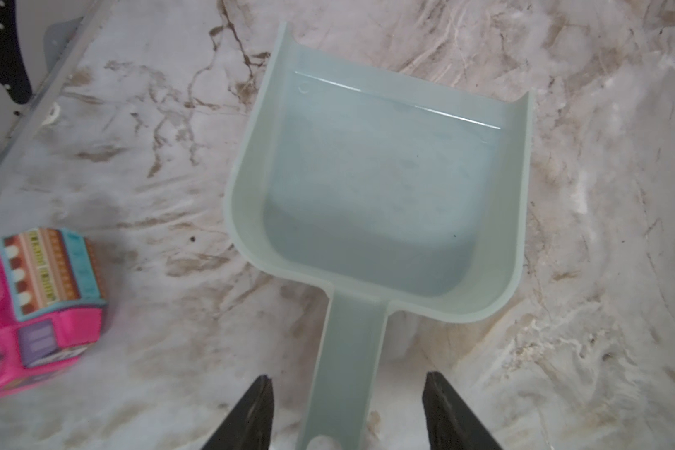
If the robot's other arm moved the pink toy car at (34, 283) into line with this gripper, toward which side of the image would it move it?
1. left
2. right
2. right

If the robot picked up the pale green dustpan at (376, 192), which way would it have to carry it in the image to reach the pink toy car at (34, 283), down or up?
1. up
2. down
2. down

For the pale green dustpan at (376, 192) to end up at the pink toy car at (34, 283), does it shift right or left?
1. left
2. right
1. left

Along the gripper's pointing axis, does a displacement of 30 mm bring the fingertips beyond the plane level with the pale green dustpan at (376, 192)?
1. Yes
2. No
2. No

